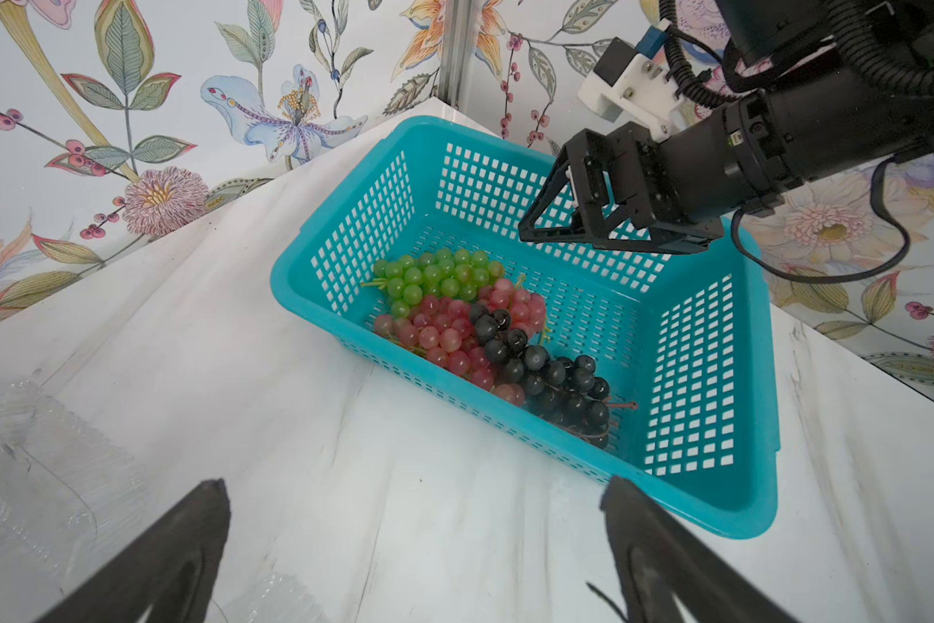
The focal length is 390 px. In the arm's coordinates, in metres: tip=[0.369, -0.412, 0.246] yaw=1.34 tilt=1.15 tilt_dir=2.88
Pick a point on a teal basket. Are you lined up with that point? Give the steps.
Teal basket: pixel (670, 320)
Going straight down, the gripper lands at: (399, 577)
Error right in the picture ≈ 0.258 m
Error up in the picture ≈ 0.190 m
Picture right, in the arm's axes = (cos(yaw), sin(yaw)) = (cos(1.34), sin(1.34)) = (0.229, 0.973)
Picture up, in the arm's axes = (-sin(yaw), cos(yaw)) = (-0.973, 0.229)
Move = error right * picture right + error up * picture up = 0.258 * (0.229, 0.973) + 0.190 * (-0.973, 0.229) = (-0.126, 0.295) m
Target = tip + move = (0.369, -0.412) + (-0.126, 0.295) = (0.243, -0.117) m
Length of the move = sqrt((-0.126)^2 + 0.295^2) = 0.321 m
Lined up (within 0.02 m)? 0.321 >= 0.02, so no
